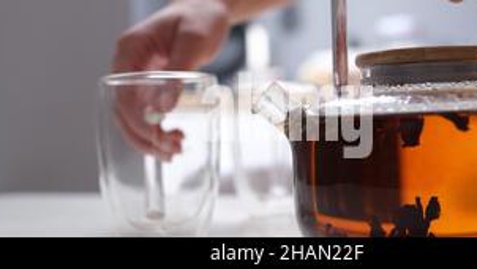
<question>What's the distance to the teapot spout near [281, 102] from the camera position (cm)? Return JSON.</question>
<answer>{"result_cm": 60.5}</answer>
<question>Say the depth of the wooden teapot lid near [430, 56]. I need it in cm. Return JSON.</question>
<answer>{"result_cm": 54.7}</answer>
<question>Estimate how far from the lens the empty glass cup near [160, 151] is. I need it in cm. Return JSON.</question>
<answer>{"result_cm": 70.9}</answer>
<question>Does the glass cup rim near [160, 78] or the amber tea in teapot near [436, 154] sit farther from the camera? Return JSON.</question>
<answer>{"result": "glass cup rim"}</answer>
